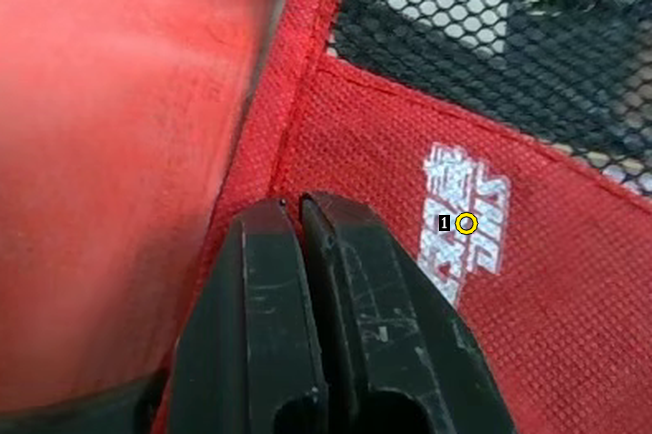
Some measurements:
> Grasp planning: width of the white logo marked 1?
0.6 in
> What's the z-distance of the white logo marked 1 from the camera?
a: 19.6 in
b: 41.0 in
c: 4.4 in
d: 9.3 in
c
